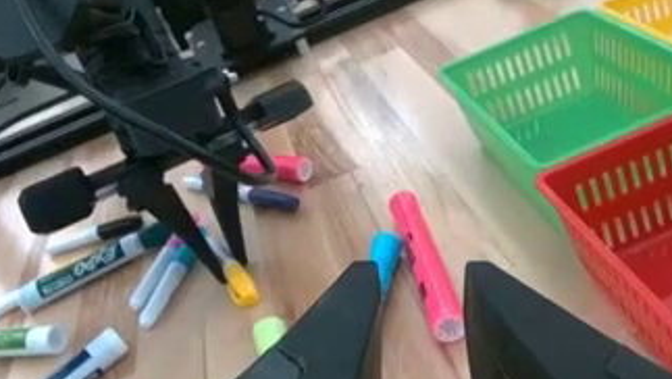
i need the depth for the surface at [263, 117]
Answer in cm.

42.4 centimeters.

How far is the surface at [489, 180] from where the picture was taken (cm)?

42.7 centimeters.

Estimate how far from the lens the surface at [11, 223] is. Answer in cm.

63.1 centimeters.

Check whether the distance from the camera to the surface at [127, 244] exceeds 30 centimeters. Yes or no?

Yes.

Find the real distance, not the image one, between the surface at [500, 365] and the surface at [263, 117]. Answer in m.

0.352 meters.

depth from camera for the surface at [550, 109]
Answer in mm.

460 millimeters.

